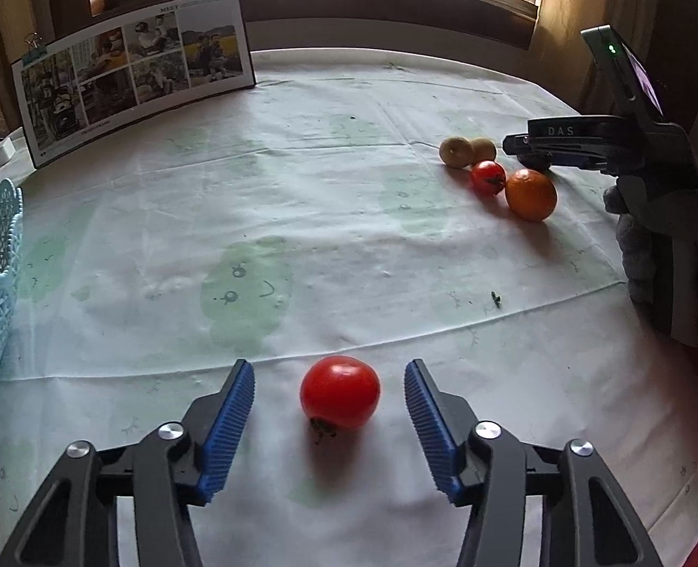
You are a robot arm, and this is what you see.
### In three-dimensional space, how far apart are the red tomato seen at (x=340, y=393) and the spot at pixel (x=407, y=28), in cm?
approximately 86.7 cm

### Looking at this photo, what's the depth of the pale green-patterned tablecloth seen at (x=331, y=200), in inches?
approximately 8.1 in

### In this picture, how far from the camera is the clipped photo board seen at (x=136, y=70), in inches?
approximately 10.3 in

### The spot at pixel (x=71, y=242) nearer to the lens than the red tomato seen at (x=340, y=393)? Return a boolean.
false

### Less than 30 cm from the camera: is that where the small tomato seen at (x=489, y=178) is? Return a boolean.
true

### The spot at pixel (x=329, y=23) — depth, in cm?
approximately 59.7 cm

